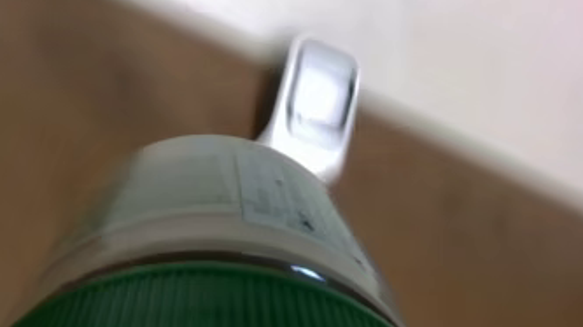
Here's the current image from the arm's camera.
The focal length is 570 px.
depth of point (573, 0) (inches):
23
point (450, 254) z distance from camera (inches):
30
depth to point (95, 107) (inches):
22
